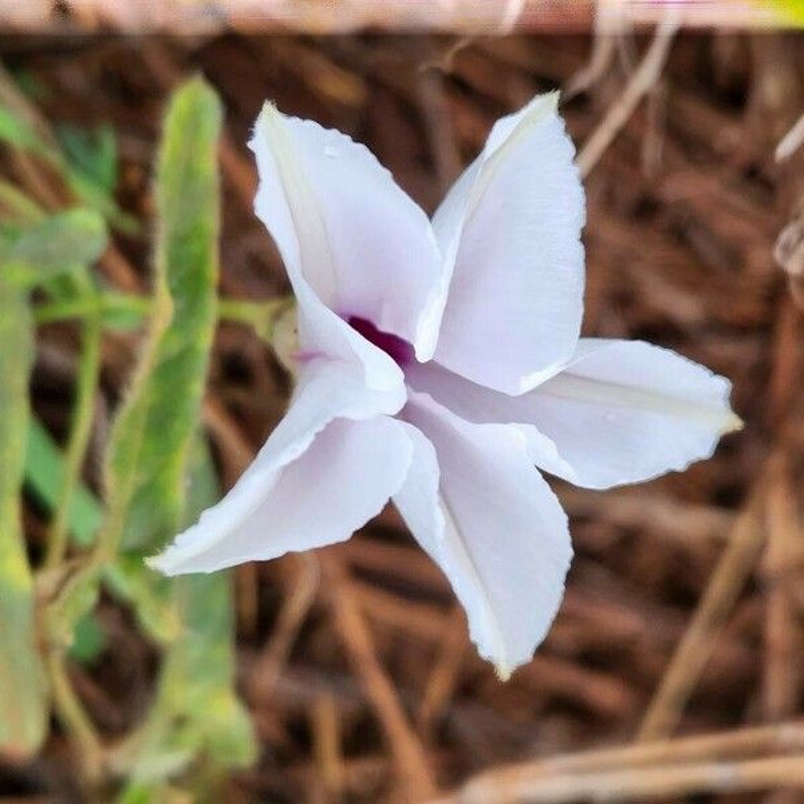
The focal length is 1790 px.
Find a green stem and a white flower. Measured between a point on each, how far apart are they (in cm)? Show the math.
Green stem: pixel (77, 433), depth ≈ 21.6 cm
White flower: pixel (449, 373), depth ≈ 17.8 cm
Gap in the image plane ≈ 4.5 cm
Depth gap = 21.6 − 17.8 = 3.8 cm
Straight-line distance = √(gap in the image plane² + depth gap²) = √(4.5² + 3.8²) = 5.9 cm
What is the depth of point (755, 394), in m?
0.270
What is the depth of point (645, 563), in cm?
28.0
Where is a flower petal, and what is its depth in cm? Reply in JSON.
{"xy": [603, 410], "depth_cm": 17.6}
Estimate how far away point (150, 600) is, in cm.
20.2
